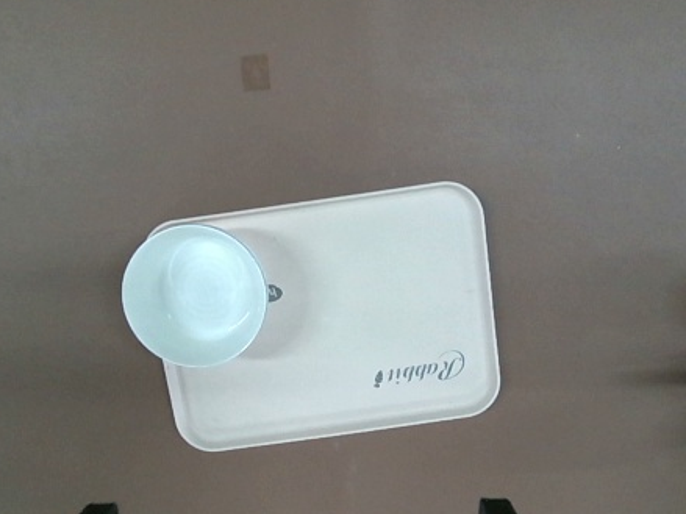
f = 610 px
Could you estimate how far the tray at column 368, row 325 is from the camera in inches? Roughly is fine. 22
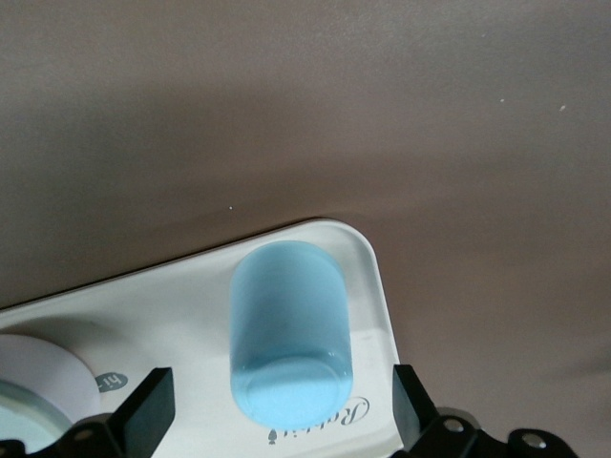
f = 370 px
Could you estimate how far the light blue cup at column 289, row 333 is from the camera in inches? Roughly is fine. 7
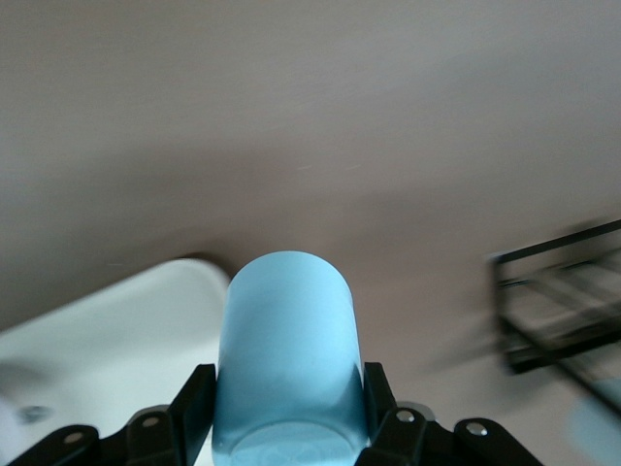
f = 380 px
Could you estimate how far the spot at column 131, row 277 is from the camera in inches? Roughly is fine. 12
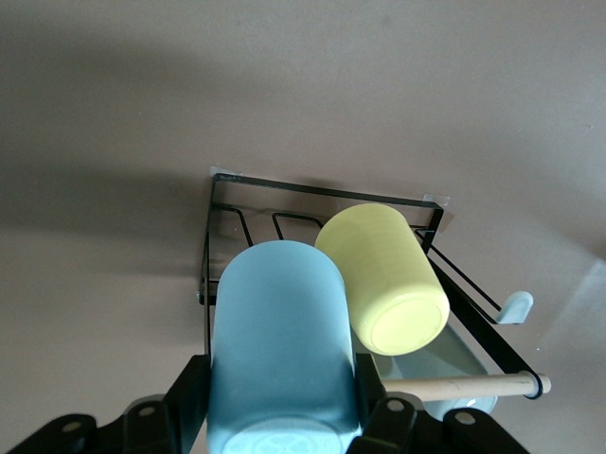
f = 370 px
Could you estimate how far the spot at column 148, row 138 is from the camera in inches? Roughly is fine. 11
